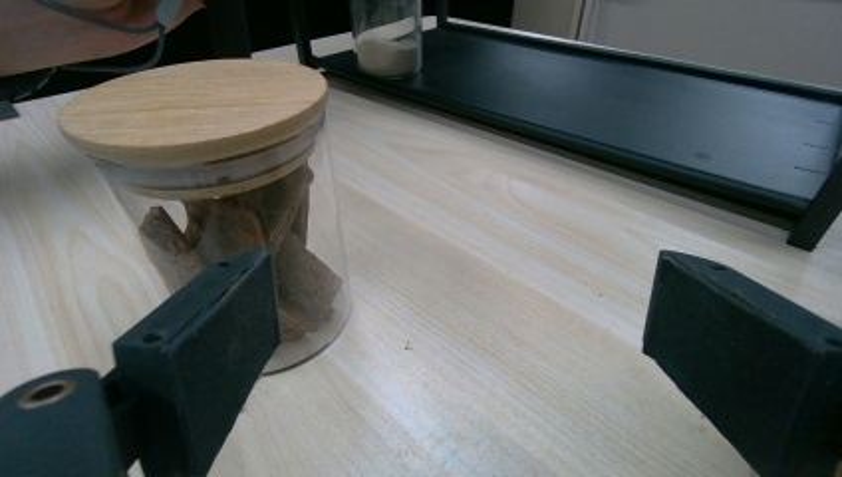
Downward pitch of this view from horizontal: 38°
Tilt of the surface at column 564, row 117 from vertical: 89°
